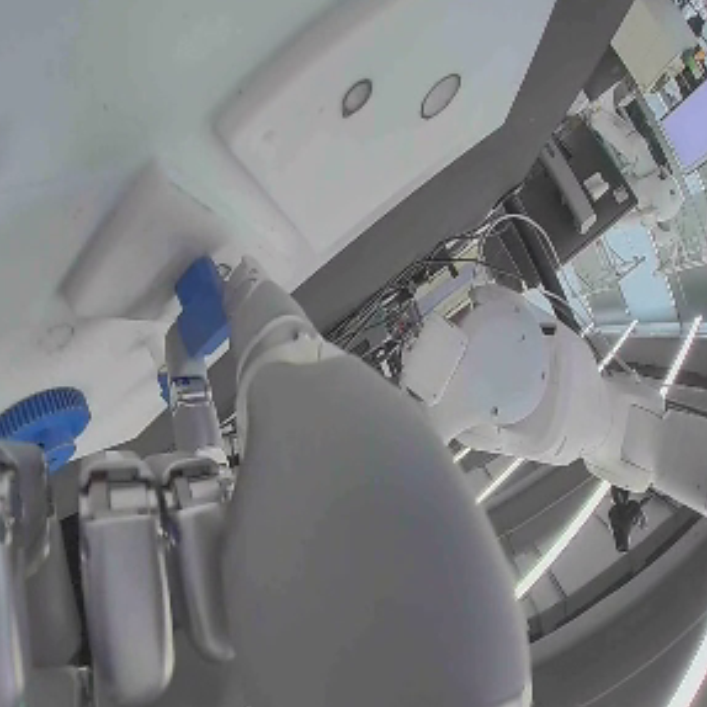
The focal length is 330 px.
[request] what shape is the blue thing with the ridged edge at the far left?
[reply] round, like a disc
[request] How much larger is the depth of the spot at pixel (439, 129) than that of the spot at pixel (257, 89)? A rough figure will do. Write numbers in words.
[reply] eight centimetres
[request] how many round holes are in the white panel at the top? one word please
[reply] two
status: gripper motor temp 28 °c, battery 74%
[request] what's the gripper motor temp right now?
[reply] 28 °c
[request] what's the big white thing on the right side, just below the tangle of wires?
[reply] it looks like part of a white robot arm.
